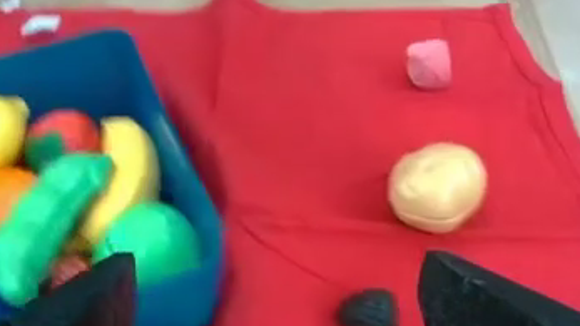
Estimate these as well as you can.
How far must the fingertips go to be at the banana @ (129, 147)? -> Something like 20.1 centimeters.
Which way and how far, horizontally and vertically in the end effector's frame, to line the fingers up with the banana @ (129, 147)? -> The sideways and vertical offset from the gripper's axis to the banana @ (129, 147) is 5.8 centimeters to the left and 2.5 centimeters down.
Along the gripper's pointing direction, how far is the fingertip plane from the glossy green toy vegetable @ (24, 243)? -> 11.3 centimeters or so.
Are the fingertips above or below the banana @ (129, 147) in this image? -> The fingertips appear below the banana @ (129, 147) in the image.
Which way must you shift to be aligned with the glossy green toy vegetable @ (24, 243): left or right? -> My answer: left.
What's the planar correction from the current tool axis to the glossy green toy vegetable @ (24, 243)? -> You'd move 9.3 centimeters to the left and 4.5 centimeters down.
